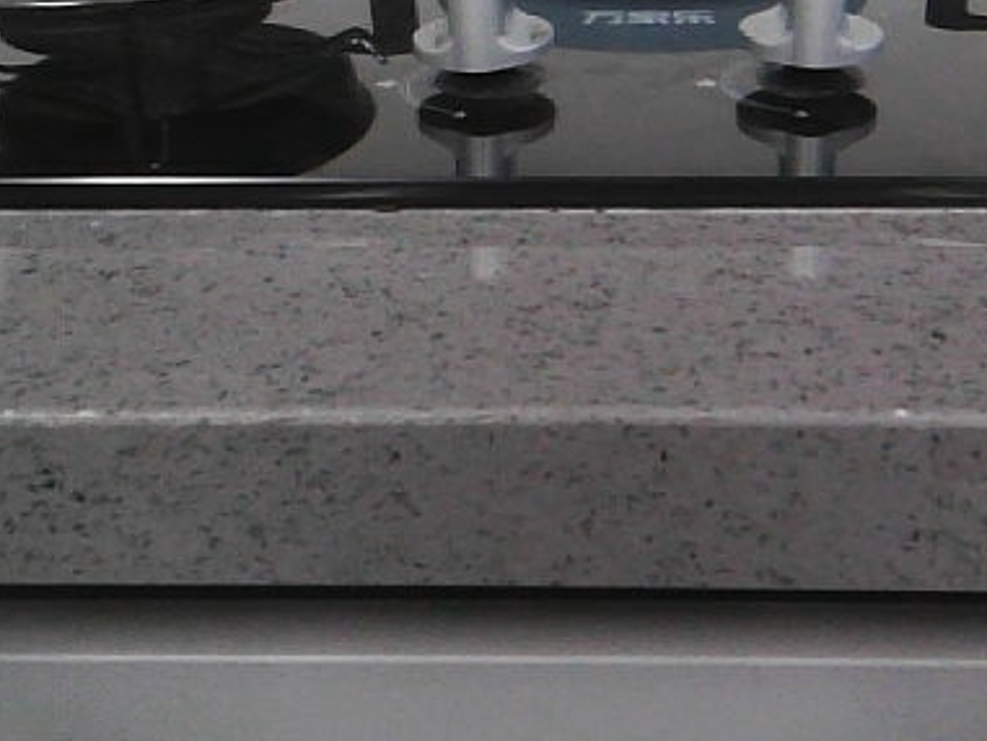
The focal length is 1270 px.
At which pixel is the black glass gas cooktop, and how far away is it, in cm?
(646, 97), 84.9 cm
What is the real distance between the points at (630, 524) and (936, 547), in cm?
5.8
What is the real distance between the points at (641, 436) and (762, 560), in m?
0.036
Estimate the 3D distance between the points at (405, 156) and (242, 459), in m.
0.643
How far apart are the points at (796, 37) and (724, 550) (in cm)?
15.5
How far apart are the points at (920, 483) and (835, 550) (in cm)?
2.1
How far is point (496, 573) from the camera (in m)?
0.246
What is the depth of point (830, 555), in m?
0.243
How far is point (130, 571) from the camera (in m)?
0.247
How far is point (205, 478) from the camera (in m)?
0.239
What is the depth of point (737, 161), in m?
0.864
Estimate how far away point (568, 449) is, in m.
0.236
